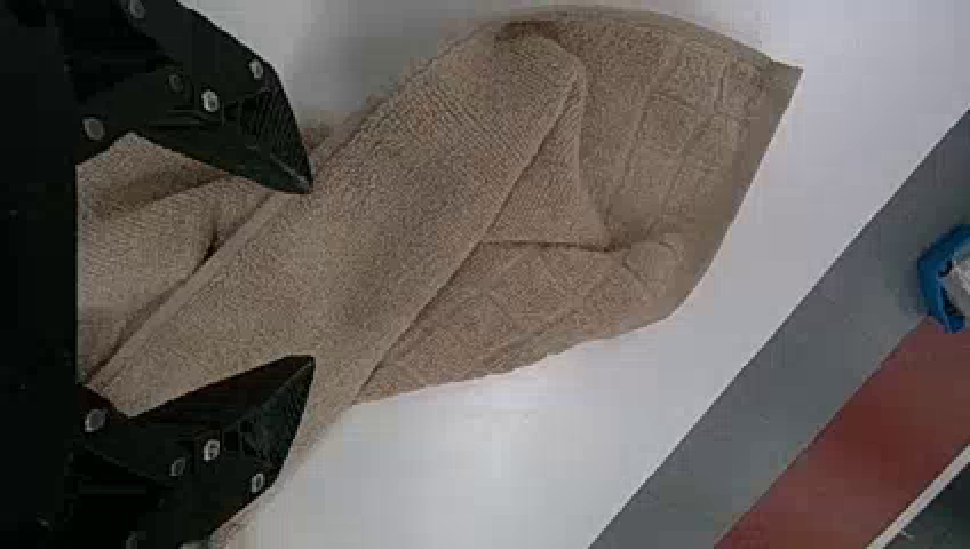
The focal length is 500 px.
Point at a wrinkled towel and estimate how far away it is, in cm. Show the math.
Position in the image: (504, 234)
Edge pixels: (396, 88), (488, 373)
Apparent size = √((488 − 396)² + (373 − 88)²) = 299 px
Real size ≈ 13.9 cm
Distance = focal length × real size / apparent size = 500 × 13.9 / 299 = 23.2 cm
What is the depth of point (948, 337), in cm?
172.9
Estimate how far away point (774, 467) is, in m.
1.738
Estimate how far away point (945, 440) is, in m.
1.978
